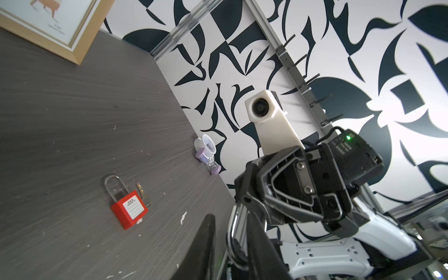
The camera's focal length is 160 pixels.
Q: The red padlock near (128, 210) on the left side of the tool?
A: Yes.
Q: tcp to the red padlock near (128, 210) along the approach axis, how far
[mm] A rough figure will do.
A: 121 mm.
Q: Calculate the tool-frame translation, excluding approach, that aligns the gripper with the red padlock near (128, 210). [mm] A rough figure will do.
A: Left by 167 mm and down by 137 mm.
